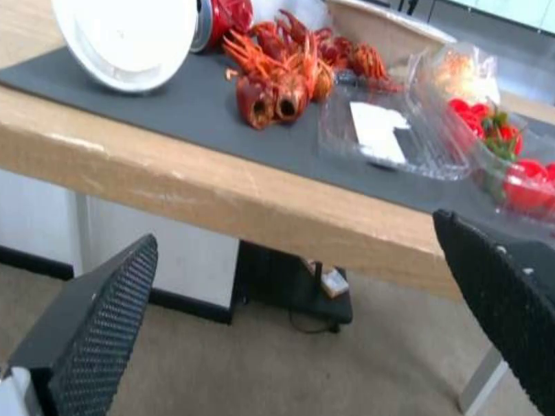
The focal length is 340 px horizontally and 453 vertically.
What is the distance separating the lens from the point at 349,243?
17.5 centimetres

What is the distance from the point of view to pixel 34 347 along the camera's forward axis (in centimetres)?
7.1

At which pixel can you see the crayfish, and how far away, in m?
(279, 77), 0.248 m

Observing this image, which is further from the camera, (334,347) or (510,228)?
(334,347)

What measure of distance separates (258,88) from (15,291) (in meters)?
1.06

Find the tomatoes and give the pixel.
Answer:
[527, 174]

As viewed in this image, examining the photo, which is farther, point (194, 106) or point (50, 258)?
point (50, 258)

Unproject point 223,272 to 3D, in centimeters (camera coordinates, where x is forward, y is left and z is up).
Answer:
(99.5, 16.1, -14.5)

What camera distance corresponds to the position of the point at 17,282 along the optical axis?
95.9cm

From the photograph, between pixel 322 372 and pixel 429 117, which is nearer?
pixel 429 117

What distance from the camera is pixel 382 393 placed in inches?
40.88

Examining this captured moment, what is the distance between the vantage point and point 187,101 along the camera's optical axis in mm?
236

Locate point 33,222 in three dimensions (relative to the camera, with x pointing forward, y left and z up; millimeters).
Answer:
(936, 710, -32)

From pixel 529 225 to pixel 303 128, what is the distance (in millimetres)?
157

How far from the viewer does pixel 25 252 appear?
976mm

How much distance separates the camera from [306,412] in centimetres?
92.3

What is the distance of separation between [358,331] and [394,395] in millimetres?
197

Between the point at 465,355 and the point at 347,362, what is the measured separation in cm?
50.0

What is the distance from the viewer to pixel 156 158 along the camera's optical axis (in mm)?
172
